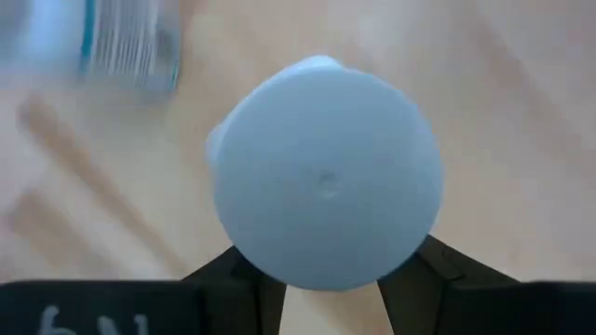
(1) Which vertical image direction gets the gripper lined up with the white bottle?
Solution: up
(2) Is the end effector's horizontal position to the right of the round cap at 270,251? True or false?
Solution: true
